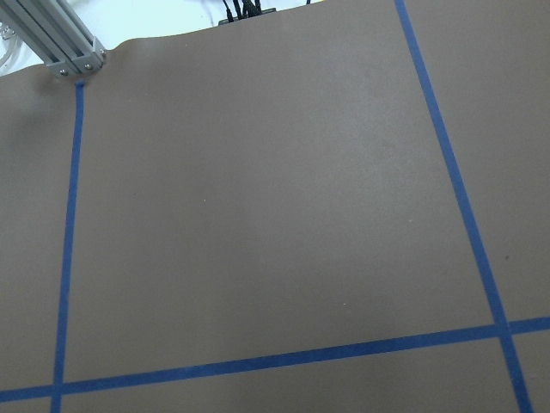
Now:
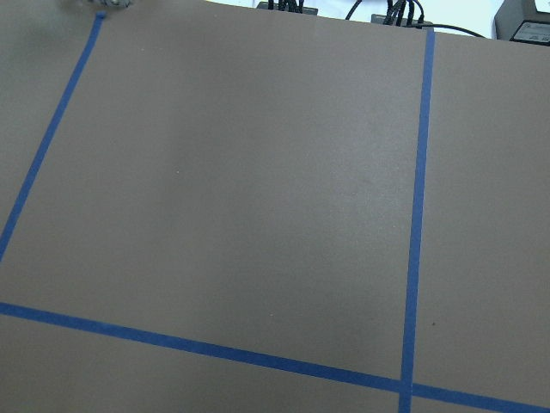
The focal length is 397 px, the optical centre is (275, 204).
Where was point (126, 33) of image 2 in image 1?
[110, 91]
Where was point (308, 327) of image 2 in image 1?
[384, 303]
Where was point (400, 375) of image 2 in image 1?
[493, 319]
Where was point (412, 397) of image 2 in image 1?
[513, 336]
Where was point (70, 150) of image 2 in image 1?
[95, 216]
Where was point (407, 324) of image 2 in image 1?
[481, 267]
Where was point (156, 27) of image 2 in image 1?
[135, 75]
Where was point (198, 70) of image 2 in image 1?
[187, 100]
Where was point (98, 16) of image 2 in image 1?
[78, 86]
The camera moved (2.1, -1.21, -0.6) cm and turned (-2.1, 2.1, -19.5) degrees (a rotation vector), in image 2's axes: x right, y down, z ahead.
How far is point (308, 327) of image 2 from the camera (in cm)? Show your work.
In image 1: (384, 303)
Lens distortion: small
With the camera's turn undone = (384, 303) rotated by (2.1, -2.1, 19.5) degrees = (332, 315)
Parallax in x = 332 − 308 = 24 px
Pixels from centre = 332 − 275 = 57 px
Depth = (focal length × move right − pixels from centre × move ahead) ÷ parallax = (397 × 2.1 − 57 × (-0.6)) ÷ 24 = (833.7 − (-34.2)) ÷ 24 = 867.9 ÷ 24 = 36.2 cm
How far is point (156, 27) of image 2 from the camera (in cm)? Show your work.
In image 1: (135, 75)
Lens distortion: small
With the camera's turn undone = (135, 75) rotated by (2.1, -2.1, 19.5) degrees = (172, 14)
Parallax in x = 172 − 156 = 16 px
Pixels from centre = 172 − 275 = -103 px
Depth = (focal length × move right − pixels from centre × move ahead) ÷ parallax = (397 × 2.1 − (-103) × (-0.6)) ÷ 16 = (833.7 − 61.8) ÷ 16 = 771.9 ÷ 16 = 48.2 cm
